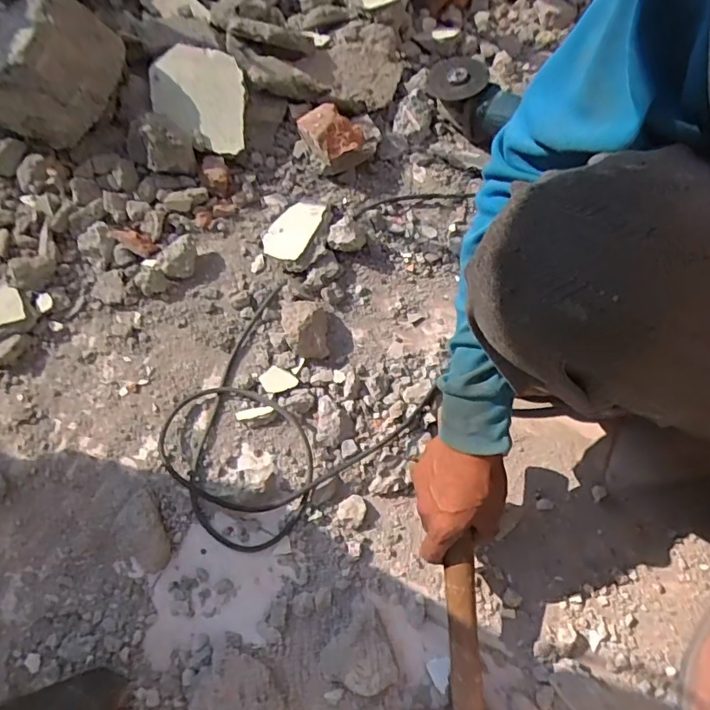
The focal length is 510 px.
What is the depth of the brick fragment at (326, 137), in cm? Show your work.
Edge pixels: (312, 109), (347, 155)
Real size: about 8.2 cm
Size in the image = sqrt((347 - 312)^2 + (155 - 109)^2) = 58 px
Distance from the camera = focal length * real size / size in the image = 510 * 8.2 / 58 = 72.1 cm
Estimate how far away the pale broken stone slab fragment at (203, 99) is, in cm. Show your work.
Edge pixels: (199, 47), (199, 151)
Real size: about 14.6 cm
Size in the image = 151 - 47 = 104 px
Distance from the camera = focal length * real size / size in the image = 510 * 14.6 / 104 = 71.6 cm
